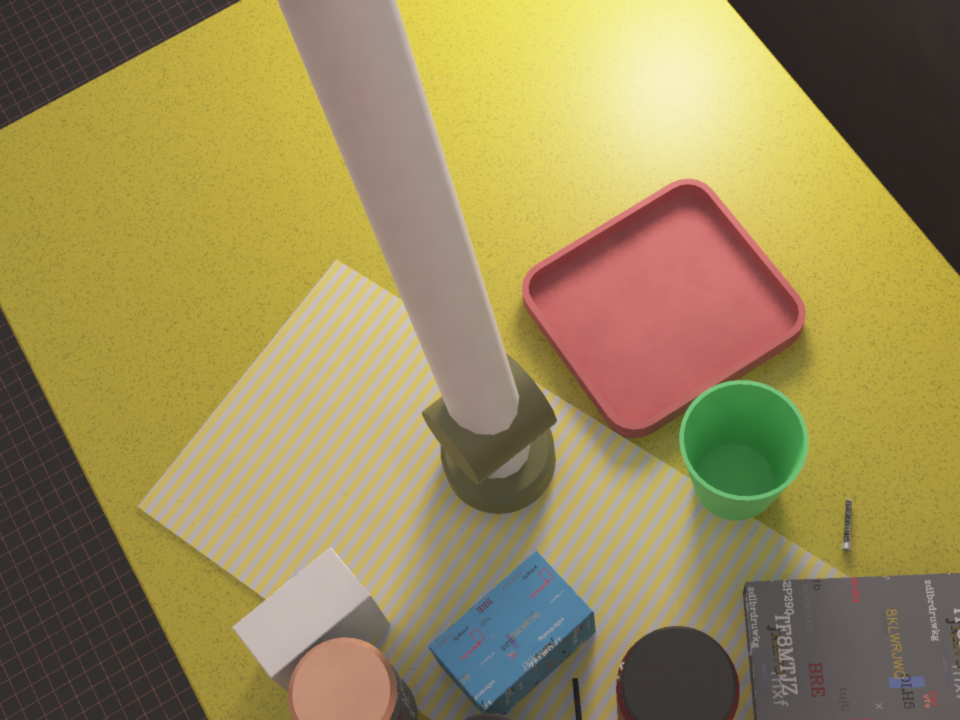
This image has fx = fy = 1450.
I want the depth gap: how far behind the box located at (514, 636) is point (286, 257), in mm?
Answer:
Point (286, 257) is farther by 214 mm.
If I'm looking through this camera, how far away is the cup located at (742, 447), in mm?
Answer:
About 1115 mm from the camera.
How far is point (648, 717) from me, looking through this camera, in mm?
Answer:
I'd estimate 909 mm.
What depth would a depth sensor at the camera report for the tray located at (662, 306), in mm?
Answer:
1171 mm, roughly.
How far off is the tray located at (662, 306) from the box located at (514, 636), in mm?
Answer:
It comes to 311 mm.
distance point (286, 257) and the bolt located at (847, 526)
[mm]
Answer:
507 mm
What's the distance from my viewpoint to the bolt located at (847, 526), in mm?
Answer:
Around 1084 mm.
